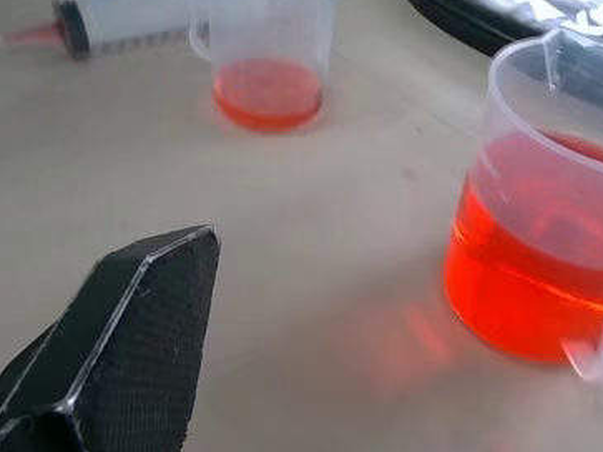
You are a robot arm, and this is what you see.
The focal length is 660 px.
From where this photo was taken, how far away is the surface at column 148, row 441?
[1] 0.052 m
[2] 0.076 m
2
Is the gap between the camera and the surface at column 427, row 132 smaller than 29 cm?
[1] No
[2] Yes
1
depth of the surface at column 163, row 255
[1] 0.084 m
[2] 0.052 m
1
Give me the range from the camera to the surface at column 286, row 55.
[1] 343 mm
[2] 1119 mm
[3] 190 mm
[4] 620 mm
1
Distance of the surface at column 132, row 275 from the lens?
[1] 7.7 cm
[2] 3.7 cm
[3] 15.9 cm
1
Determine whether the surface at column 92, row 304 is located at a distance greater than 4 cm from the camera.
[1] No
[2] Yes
2
